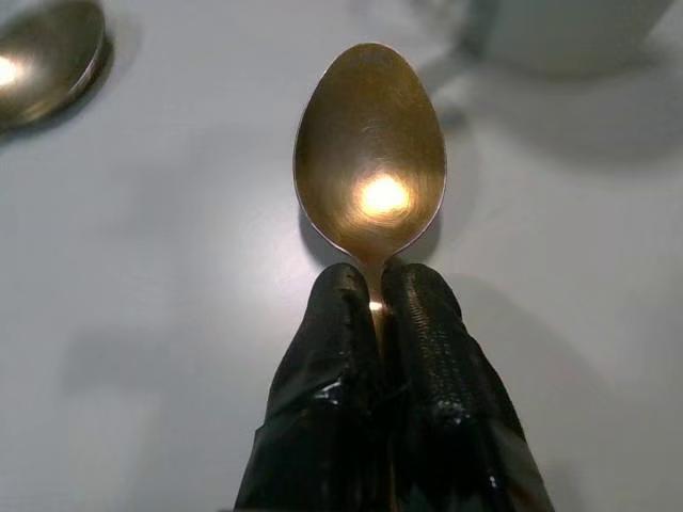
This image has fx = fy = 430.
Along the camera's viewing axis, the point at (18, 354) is 11.2 cm out.
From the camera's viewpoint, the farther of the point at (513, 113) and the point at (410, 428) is the point at (513, 113).
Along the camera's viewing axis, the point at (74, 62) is 15.4 cm out.
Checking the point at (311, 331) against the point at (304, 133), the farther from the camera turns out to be the point at (304, 133).
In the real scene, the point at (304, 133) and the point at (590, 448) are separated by 10.6 cm, point to point.
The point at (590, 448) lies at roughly 10.1 cm from the camera.
